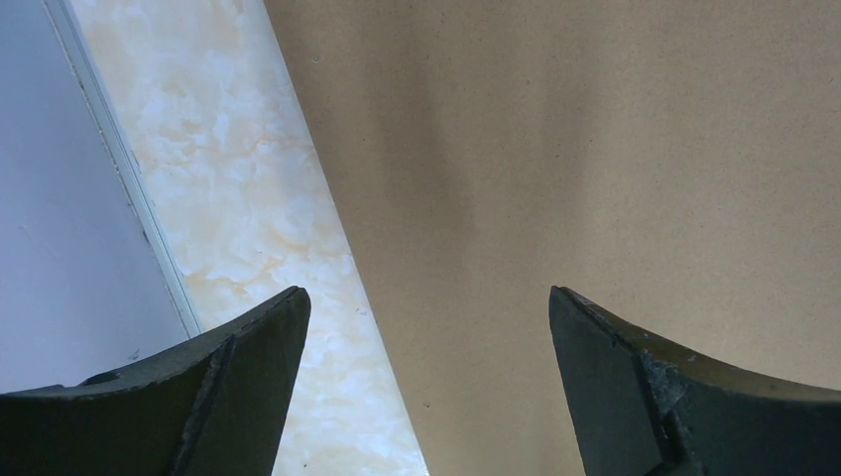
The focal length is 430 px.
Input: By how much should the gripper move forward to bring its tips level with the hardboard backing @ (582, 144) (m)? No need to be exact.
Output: 0.07 metres
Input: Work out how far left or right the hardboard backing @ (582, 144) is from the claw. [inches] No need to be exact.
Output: 3 inches to the right
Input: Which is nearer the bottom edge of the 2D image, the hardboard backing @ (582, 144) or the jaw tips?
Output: the jaw tips
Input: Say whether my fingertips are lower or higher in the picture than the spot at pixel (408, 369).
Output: higher
